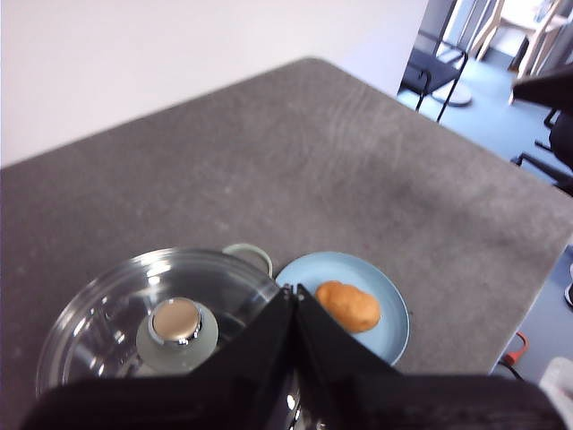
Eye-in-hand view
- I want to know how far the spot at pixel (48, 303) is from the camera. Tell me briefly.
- I'd estimate 55.4 cm.
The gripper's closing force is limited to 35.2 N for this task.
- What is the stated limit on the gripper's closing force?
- 35.2 N
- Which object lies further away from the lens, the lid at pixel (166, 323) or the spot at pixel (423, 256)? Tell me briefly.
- The spot at pixel (423, 256) is farther.
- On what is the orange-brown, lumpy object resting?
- On a light blue plate.
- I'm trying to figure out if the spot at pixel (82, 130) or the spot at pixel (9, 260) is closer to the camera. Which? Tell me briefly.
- The closer one is the spot at pixel (9, 260).
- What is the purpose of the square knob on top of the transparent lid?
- The knob is round, not square.
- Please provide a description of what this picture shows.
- A dark gripper reaches over a grey-brown table that holds a transparent lid with a round knob and a light blue plate bearing an orange-brown, potato-like object, with chairs visible in the background.
